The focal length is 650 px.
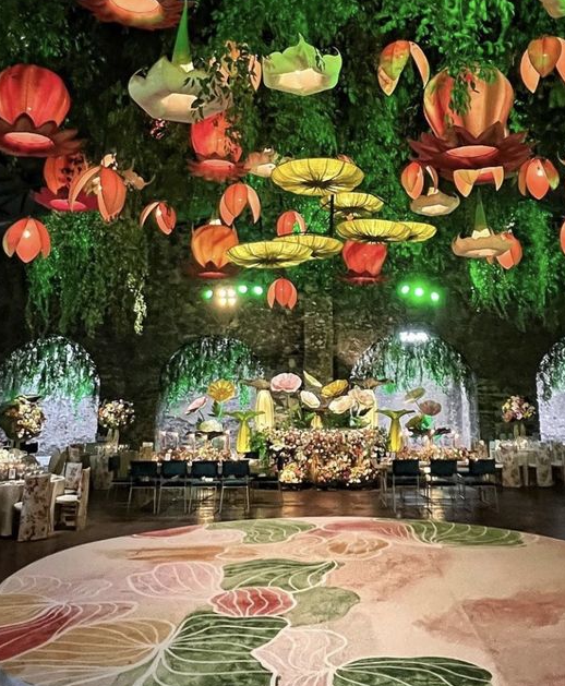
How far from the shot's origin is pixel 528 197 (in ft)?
27.4

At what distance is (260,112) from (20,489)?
4.85 meters

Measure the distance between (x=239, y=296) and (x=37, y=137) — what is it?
32.9ft

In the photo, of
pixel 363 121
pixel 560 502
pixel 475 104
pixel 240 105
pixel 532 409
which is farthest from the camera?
pixel 532 409

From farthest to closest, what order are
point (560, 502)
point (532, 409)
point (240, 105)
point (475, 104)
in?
point (532, 409) → point (560, 502) → point (240, 105) → point (475, 104)

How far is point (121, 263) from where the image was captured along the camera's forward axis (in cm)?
643

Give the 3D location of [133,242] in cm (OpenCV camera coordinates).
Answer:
(-128, -88, 572)

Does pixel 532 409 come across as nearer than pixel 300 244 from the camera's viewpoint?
No

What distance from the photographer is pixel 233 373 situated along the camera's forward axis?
45.2ft

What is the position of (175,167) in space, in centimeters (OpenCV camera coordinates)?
(-95, -156, 577)

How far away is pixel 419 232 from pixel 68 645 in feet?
13.4

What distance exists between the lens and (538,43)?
3.16 m

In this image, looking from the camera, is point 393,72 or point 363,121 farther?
point 363,121

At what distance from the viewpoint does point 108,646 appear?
4002 millimetres

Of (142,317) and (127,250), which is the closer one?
(127,250)

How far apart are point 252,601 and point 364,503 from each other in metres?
4.70

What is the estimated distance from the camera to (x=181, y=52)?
288 cm

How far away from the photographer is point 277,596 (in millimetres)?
4896

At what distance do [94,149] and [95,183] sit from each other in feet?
4.65

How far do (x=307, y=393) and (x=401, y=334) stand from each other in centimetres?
380

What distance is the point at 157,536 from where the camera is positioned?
23.7 feet

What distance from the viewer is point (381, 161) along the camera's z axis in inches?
262

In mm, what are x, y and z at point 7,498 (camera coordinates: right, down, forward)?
(-2944, 1658, 7389)
